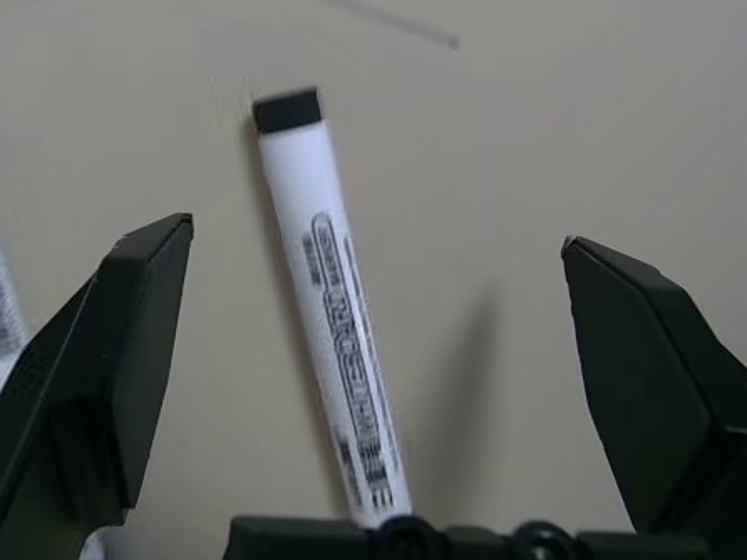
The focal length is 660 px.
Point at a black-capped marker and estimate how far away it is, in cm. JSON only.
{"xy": [337, 314], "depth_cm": 15.0}
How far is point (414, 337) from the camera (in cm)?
16.5
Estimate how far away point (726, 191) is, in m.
0.169
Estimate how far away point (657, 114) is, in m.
0.163
